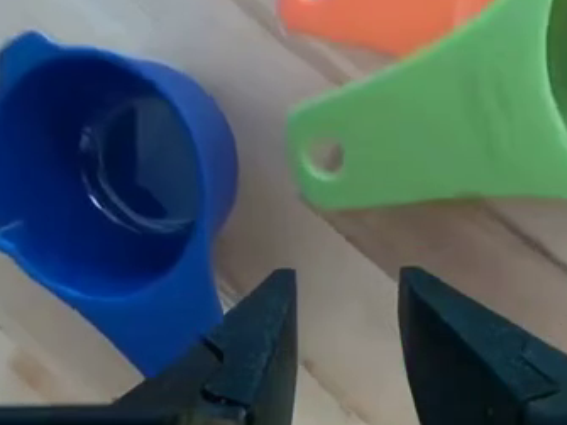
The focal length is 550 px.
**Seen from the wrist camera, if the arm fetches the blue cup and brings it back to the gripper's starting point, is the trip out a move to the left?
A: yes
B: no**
A

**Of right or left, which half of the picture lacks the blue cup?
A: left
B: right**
B

